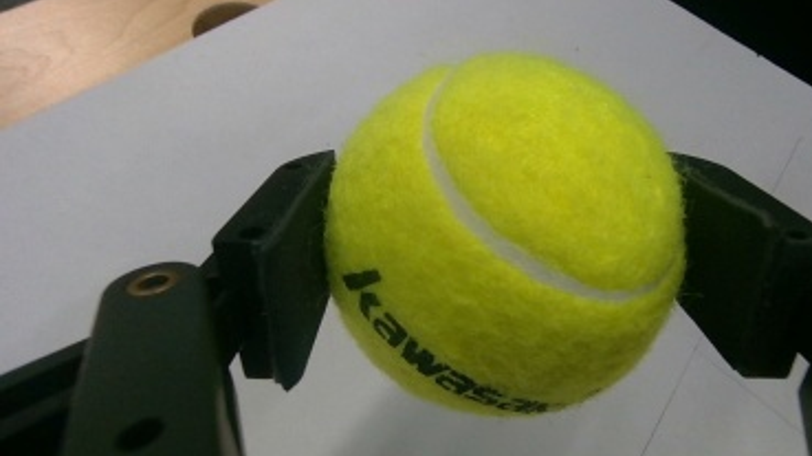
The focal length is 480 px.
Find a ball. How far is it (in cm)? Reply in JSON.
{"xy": [505, 232], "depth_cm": 7.1}
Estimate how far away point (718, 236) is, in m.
0.09
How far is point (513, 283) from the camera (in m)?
0.07
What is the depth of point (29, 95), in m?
0.24
